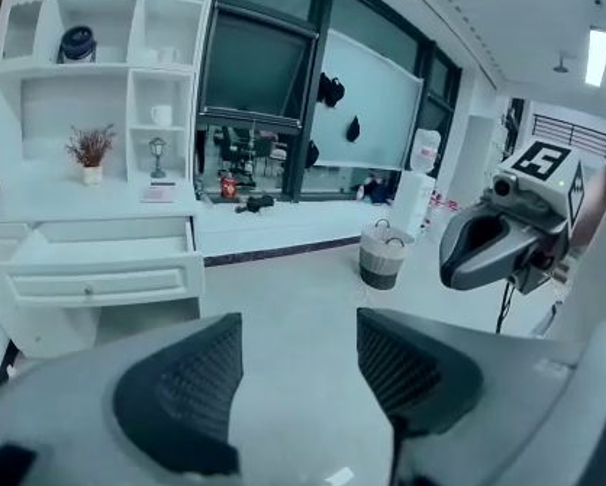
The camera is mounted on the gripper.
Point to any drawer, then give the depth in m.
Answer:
<106, 261>, 0.42 metres
